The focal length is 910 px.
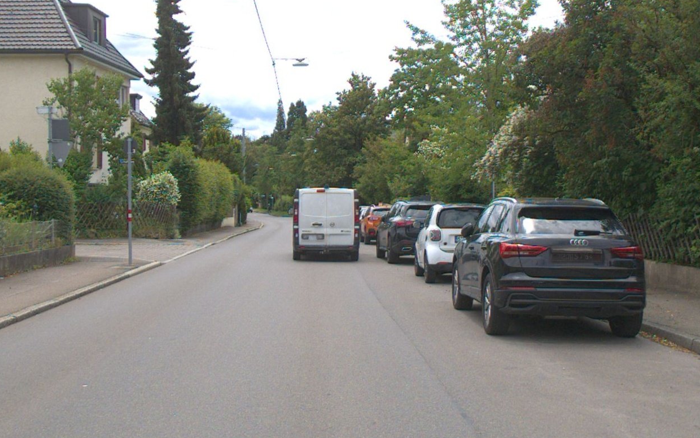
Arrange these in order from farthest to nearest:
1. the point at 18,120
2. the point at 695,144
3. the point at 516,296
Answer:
the point at 18,120 > the point at 695,144 > the point at 516,296

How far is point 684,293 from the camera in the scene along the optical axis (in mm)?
14098

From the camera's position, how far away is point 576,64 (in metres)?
18.3

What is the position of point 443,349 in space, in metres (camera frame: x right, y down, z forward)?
(0.99, 1.31, 9.67)

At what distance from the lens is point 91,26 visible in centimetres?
4134

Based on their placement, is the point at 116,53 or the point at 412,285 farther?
the point at 116,53

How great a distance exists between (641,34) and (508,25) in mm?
17871

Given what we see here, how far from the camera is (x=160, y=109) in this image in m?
55.9

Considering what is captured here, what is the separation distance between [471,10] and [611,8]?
16577 millimetres

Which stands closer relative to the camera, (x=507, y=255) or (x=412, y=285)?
(x=507, y=255)

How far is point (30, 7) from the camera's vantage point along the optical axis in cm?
4061

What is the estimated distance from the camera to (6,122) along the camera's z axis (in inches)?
1514

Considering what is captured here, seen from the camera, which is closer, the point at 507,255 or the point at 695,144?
the point at 507,255

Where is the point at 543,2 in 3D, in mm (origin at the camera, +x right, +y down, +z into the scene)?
(6887, -7324, 32383)

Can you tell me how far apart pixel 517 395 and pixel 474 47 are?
27.4 m

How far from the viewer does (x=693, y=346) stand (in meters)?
9.95

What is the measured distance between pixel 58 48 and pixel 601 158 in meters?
26.7

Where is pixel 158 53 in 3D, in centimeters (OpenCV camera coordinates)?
(-1190, -980, 5636)

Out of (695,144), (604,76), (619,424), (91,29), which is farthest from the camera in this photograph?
(91,29)

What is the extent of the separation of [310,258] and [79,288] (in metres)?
10.1

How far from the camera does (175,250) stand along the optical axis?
30314mm

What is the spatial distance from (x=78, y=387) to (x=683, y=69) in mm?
10671

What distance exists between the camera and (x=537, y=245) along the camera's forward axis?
1034 cm
